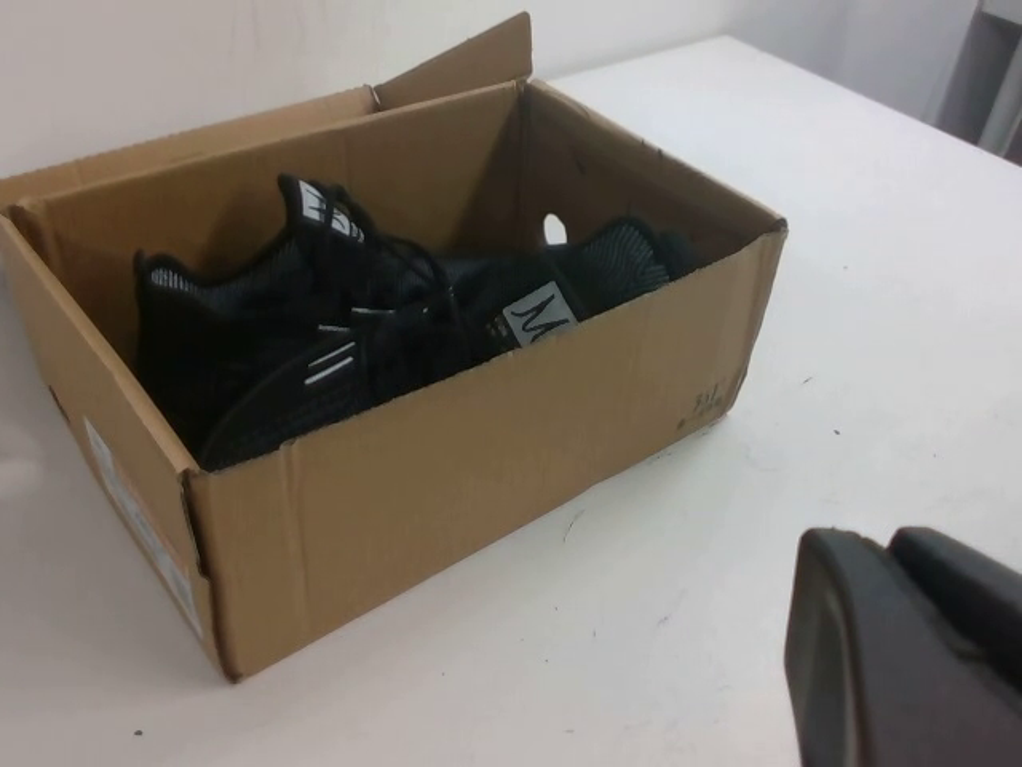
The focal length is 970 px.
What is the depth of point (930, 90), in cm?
125.8
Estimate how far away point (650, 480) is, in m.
0.519
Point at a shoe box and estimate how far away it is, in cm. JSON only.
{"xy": [272, 550], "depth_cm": 36.9}
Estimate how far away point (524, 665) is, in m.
0.427
